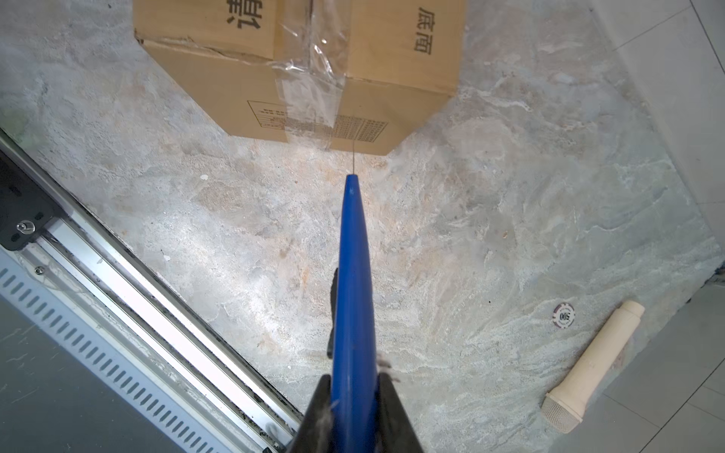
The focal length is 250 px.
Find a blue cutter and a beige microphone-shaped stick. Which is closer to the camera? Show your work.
Blue cutter: at (353, 274), depth: about 9.1 cm
Beige microphone-shaped stick: at (588, 364), depth: about 41.2 cm
Depths: 9.1 < 41.2
Closer to the camera: blue cutter
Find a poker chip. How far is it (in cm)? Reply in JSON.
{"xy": [563, 315], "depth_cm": 42.5}
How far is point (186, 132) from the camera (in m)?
0.33
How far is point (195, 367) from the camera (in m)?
0.35
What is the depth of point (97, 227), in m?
0.32
